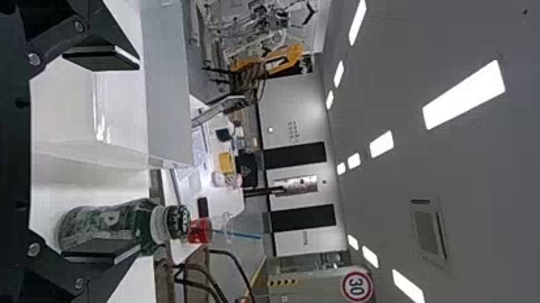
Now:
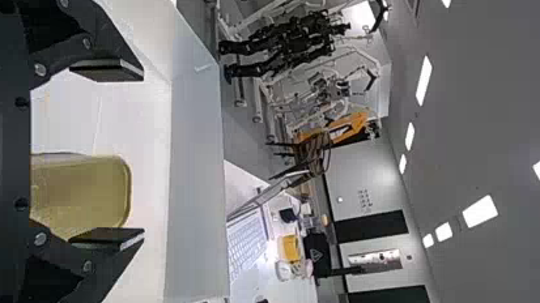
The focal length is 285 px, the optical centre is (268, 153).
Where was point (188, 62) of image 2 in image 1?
out of view
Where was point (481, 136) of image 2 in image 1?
[394, 80]
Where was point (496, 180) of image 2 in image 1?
[397, 119]
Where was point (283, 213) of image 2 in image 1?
[219, 133]
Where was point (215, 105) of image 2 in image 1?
[179, 37]
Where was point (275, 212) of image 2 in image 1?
[213, 131]
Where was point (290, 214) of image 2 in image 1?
[226, 134]
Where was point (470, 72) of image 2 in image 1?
[395, 19]
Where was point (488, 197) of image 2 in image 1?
[389, 132]
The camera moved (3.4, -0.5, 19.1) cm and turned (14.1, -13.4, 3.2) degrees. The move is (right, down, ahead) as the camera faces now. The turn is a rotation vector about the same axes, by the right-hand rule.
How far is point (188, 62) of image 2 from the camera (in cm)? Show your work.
In image 1: out of view, so can't triangulate
Depth by eye ≈ 43.4 cm
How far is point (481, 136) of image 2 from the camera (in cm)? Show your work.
In image 1: (394, 80)
Lens distortion: small
Corrected for the turn = (394, 80) rotated by (-14.1, 13.4, -3.2) degrees = (475, 137)
Disparity in x = 475 - 481 = -6 px, too small to triangulate
Depth by eye ≈ 350.7 cm
